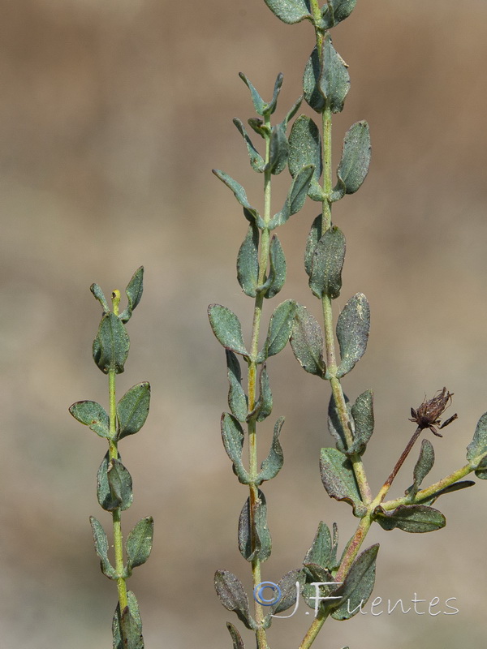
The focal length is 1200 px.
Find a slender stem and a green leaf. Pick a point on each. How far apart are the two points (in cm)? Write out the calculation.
Slender stem: pixel (115, 456), depth ≈ 14.2 cm
Green leaf: pixel (352, 333), depth ≈ 14.6 cm
Gap across the image ≈ 3.2 cm
Depth gap = 14.6 − 14.2 = 0.4 cm
Straight-line distance = √(gap across the image² + depth gap²) = √(3.2² + 0.4²) = 3.2 cm
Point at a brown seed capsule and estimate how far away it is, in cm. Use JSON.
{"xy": [433, 412], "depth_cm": 14.1}
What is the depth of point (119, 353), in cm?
14.2
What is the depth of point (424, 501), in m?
0.140
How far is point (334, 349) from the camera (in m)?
0.144
